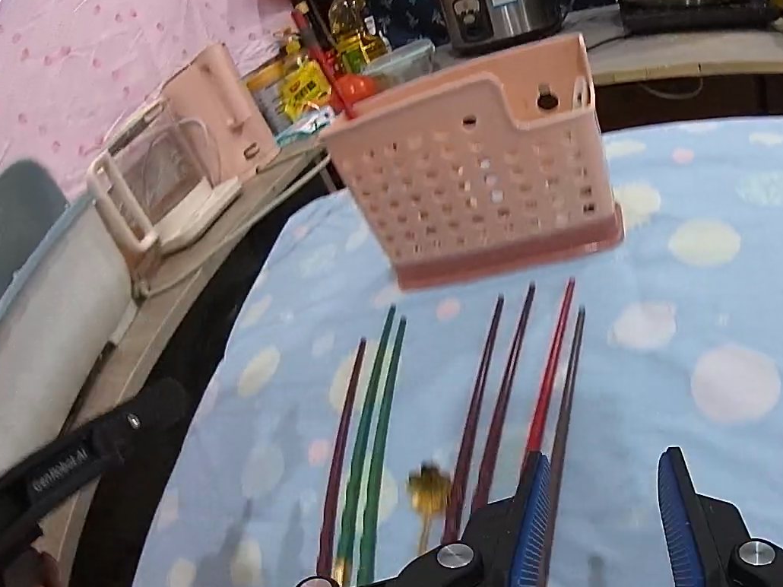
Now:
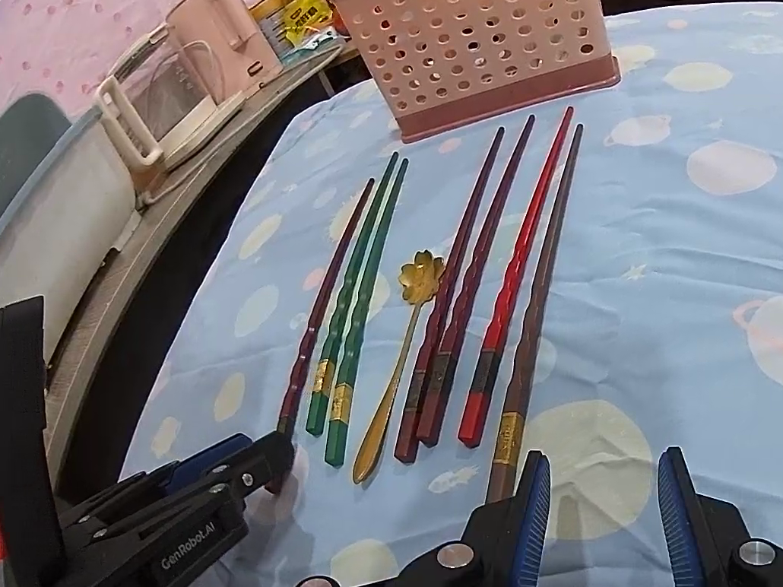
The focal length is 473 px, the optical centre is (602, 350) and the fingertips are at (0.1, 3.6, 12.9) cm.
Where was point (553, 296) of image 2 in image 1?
[560, 535]
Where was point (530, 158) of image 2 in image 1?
[531, 348]
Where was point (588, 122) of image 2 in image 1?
[590, 306]
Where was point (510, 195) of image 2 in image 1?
[513, 398]
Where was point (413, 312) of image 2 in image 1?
[424, 524]
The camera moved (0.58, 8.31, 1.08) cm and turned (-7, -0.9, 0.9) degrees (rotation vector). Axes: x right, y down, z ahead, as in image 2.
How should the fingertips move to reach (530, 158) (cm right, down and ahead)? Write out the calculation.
Match in image 1: (531, 348)
Lens distortion: too large to triangulate
Depth by eye ≈ 27.2 cm
Right of the camera ≈ -4.5 cm
Down from the camera ≈ -11.8 cm
Offset = (right, down, depth) − fingertips = (-4.5, -11.8, 27.2) − (0.1, 3.6, 12.9) = (-4.6, -15.4, 14.3) cm
Between the fingers? no
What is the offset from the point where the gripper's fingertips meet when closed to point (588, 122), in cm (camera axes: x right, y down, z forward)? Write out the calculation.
Match in image 1: (590, 306)
Lens distortion: too large to triangulate
Depth by eye ≈ 28.2 cm
Right of the camera ≈ -1.0 cm
Down from the camera ≈ -14.8 cm
Offset = (right, down, depth) − fingertips = (-1.0, -14.8, 28.2) − (0.1, 3.6, 12.9) = (-1.1, -18.4, 15.3) cm
Between the fingers? no
